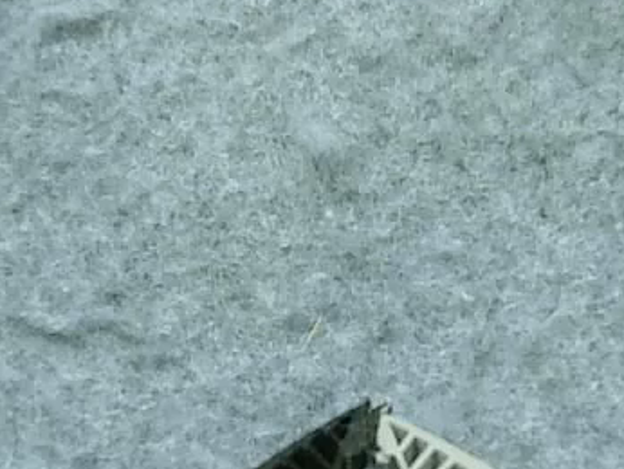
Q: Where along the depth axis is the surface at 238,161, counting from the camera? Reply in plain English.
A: Close to 15.4 cm.
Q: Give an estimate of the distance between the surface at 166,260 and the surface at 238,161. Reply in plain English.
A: Straight line: 2.2 cm.
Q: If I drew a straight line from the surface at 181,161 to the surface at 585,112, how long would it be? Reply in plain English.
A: I'd say 7.4 cm.
